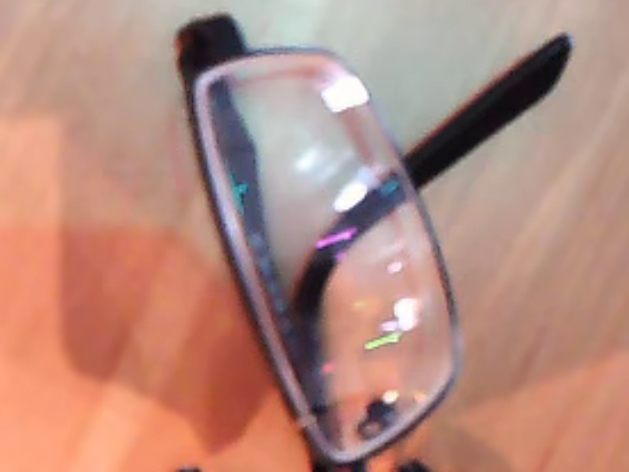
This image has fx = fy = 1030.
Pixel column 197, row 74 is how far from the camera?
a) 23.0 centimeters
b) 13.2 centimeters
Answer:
b
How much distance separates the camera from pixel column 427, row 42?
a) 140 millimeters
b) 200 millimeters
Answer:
a
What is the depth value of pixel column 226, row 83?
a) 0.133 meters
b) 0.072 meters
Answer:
a
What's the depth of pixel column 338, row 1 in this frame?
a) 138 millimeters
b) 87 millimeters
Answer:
a
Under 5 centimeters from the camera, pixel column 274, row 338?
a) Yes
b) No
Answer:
b
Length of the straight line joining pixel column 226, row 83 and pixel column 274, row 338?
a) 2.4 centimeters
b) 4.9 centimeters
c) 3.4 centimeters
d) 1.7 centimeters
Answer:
c
